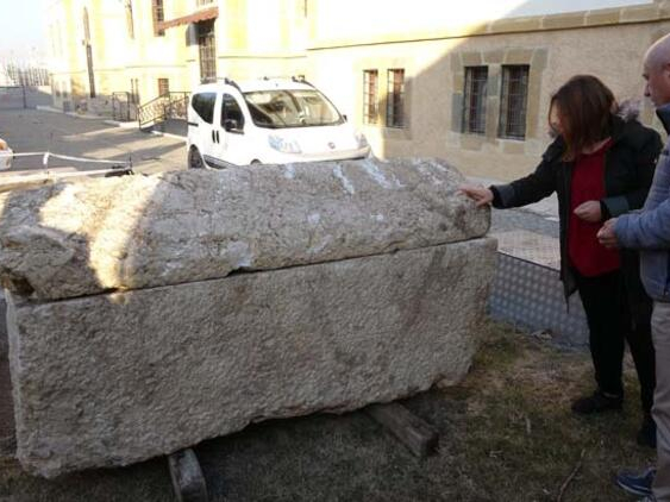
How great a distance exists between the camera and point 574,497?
2453 millimetres

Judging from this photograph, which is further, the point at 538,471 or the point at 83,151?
the point at 83,151

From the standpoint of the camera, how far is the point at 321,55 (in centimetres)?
1365

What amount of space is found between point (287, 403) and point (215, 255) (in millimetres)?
766

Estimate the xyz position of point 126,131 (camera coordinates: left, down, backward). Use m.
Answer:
(8.12, -4.66, -23.81)

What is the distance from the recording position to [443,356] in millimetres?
2982

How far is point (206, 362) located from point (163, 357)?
0.17m

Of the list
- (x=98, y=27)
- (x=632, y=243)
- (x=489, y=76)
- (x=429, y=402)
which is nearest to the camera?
(x=632, y=243)

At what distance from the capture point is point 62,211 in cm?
223

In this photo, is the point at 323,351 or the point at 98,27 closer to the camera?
the point at 323,351

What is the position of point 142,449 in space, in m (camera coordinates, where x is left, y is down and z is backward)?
(0.76, 0.78, -2.42)

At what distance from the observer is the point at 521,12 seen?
30.9ft

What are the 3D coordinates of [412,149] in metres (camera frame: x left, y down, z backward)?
(-1.48, -1.95, -11.82)

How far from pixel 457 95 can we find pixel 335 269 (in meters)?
8.81

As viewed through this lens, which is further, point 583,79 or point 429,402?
point 429,402

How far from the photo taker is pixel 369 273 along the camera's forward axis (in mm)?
2615

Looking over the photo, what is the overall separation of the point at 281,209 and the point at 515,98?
27.6 feet

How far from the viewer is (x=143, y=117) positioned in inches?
1023

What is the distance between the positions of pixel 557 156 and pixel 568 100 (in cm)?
32

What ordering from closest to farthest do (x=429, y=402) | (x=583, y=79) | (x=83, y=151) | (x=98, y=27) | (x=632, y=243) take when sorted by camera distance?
(x=632, y=243)
(x=583, y=79)
(x=429, y=402)
(x=83, y=151)
(x=98, y=27)

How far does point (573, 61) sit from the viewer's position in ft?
28.8

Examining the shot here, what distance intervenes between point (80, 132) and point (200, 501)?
23566mm

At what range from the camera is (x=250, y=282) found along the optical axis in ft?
7.82
